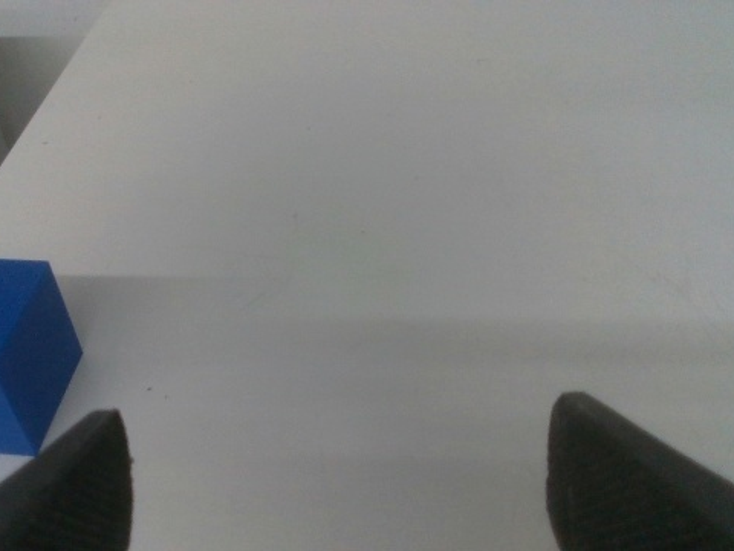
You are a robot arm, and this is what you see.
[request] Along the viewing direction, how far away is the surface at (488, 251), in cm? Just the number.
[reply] 32.0
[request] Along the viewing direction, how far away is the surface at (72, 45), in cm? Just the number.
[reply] 57.6
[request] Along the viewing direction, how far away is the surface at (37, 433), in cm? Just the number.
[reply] 23.2
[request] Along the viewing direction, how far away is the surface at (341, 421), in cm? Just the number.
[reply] 24.5
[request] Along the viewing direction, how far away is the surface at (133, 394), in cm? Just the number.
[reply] 25.3
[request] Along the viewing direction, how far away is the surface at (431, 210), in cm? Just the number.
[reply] 34.5
